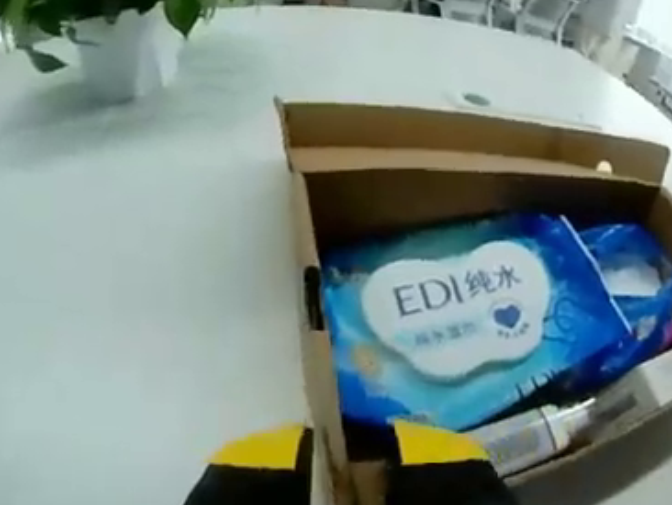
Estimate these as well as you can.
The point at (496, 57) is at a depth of 69.1 cm.
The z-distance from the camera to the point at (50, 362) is 19.2 cm.
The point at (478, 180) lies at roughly 20.9 cm from the camera.
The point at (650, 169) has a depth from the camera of 24.7 cm.
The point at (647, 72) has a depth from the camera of 305.5 cm.
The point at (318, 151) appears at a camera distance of 31.0 cm.
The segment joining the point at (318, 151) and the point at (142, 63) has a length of 29.1 cm.
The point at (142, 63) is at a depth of 40.2 cm.
